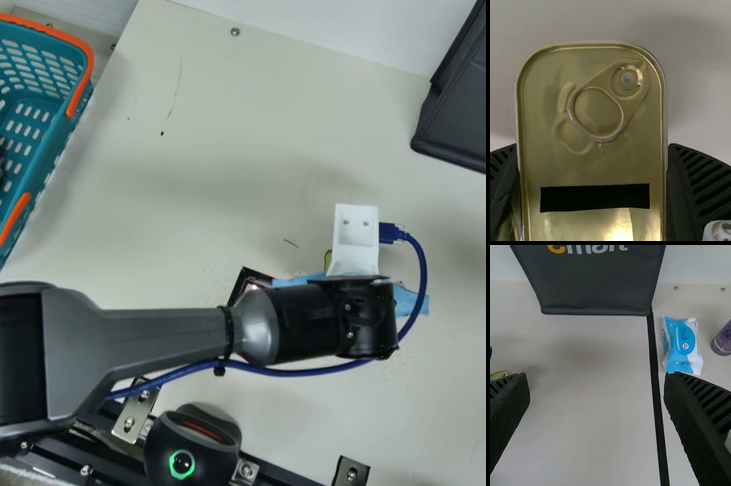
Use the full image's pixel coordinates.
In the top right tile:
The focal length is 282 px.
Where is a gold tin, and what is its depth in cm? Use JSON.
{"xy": [592, 167], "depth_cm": 10.7}
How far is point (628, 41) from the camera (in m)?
0.144
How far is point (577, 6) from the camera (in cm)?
14.3
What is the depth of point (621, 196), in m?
0.107
